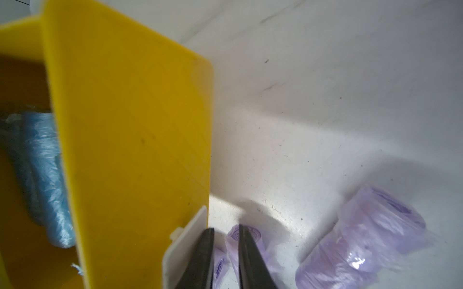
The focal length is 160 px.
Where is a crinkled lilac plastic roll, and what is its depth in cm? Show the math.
Pixel: (39, 129)
Endpoints: (35, 112), (61, 247)
Span in pixels = sqrt((61 - 35)^2 + (247 - 112)^2) = 137 px
Physical span: about 10.8 cm
Depth = focal length * physical span / span in pixels = 160 * 10.8 / 137 = 12.6 cm
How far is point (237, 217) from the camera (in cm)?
18.8
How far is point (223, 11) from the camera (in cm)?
15.3
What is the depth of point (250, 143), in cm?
16.2
